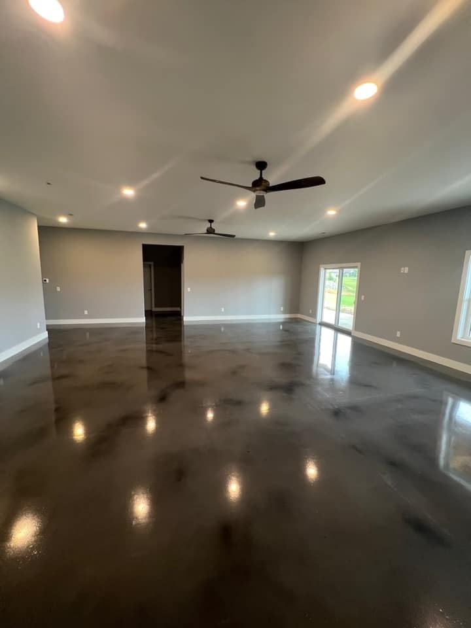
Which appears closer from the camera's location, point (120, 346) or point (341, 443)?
point (341, 443)

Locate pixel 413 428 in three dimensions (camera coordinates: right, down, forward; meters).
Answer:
(1.97, 1.26, 2.94)

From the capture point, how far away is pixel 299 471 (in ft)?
7.45

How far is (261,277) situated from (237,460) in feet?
24.8

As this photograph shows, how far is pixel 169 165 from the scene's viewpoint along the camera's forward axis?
313 cm

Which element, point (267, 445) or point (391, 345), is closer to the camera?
point (267, 445)

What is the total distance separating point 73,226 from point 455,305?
9.20m

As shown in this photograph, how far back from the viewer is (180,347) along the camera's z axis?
5.86m

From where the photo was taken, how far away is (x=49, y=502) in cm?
189

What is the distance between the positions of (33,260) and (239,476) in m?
6.29

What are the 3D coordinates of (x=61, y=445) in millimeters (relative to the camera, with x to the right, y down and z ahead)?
(-1644, 1248, 2514)

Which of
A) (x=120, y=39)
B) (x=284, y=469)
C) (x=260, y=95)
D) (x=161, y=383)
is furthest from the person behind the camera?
(x=161, y=383)

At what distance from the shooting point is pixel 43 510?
5.99 feet

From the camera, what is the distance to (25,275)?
18.0 feet

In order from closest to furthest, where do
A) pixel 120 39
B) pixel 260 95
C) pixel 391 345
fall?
1. pixel 120 39
2. pixel 260 95
3. pixel 391 345

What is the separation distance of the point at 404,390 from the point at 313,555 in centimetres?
312

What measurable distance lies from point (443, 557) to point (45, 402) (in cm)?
403

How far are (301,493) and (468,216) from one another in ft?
17.6

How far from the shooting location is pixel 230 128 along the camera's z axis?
92.6 inches

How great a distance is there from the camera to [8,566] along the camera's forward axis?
146 cm

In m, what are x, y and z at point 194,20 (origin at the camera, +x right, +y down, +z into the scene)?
(-0.21, -1.53, 1.39)

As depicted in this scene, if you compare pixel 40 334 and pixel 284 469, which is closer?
pixel 284 469

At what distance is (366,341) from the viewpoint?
6754 mm
